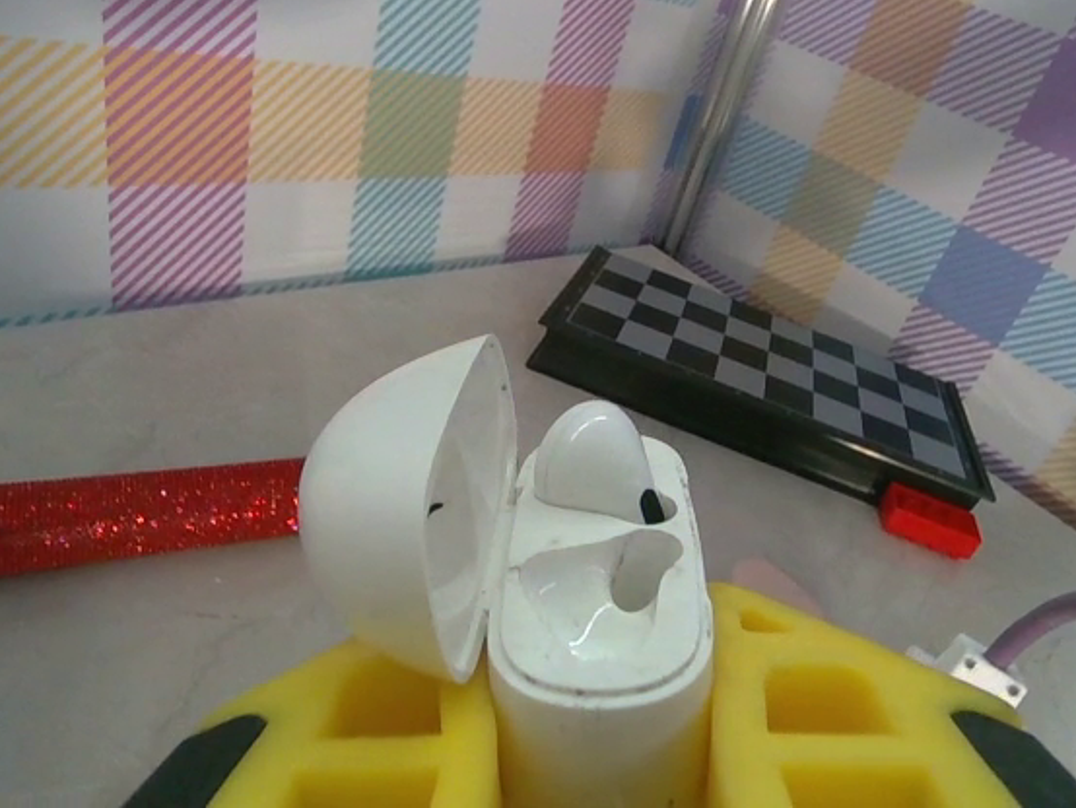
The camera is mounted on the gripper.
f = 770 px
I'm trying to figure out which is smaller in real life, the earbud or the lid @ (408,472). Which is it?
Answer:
The earbud
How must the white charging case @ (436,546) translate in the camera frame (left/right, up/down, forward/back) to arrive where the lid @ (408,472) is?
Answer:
0.1 in left, 0.3 in up, 0.1 in back
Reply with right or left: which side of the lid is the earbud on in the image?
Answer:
Right
